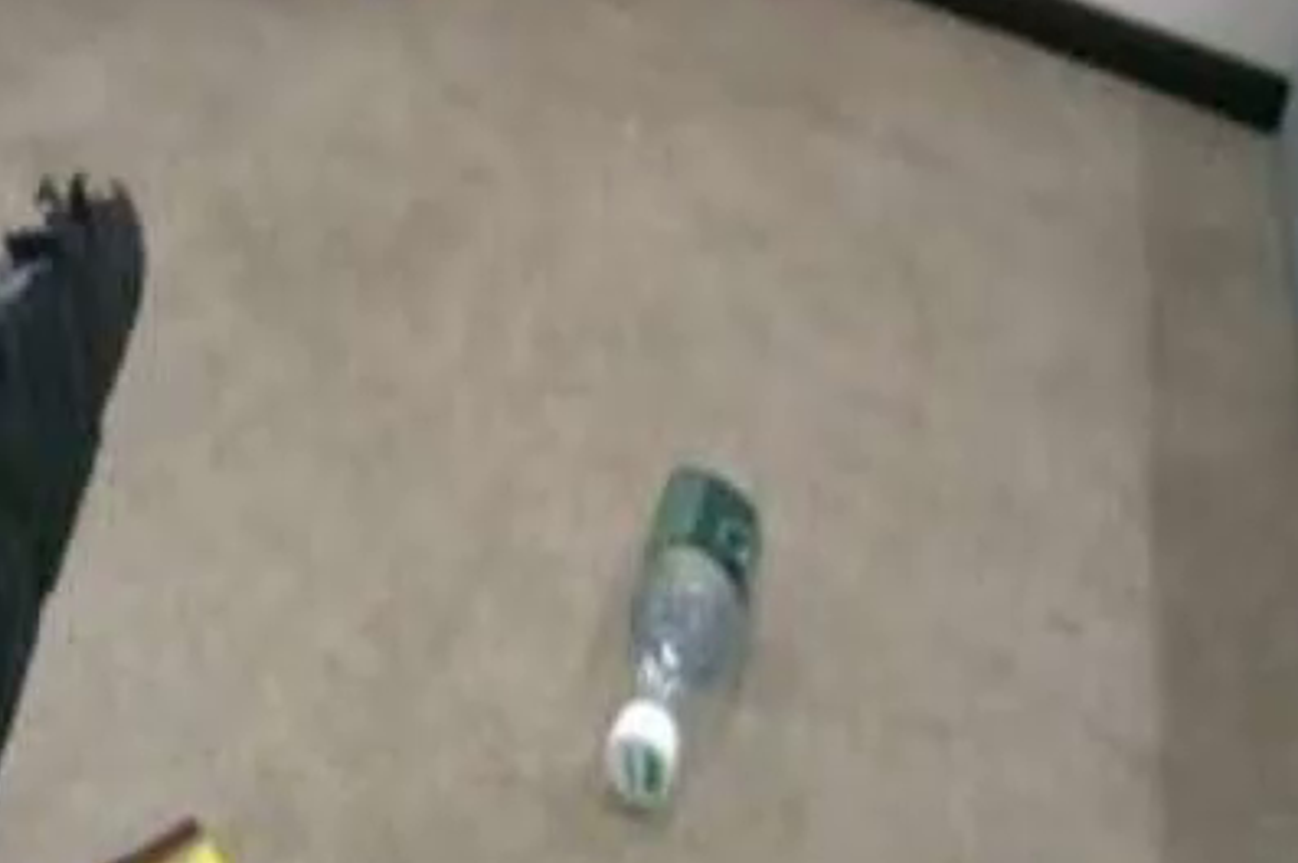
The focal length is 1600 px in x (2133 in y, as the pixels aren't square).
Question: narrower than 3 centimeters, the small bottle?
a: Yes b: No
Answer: b

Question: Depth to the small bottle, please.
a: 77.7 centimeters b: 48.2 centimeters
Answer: a

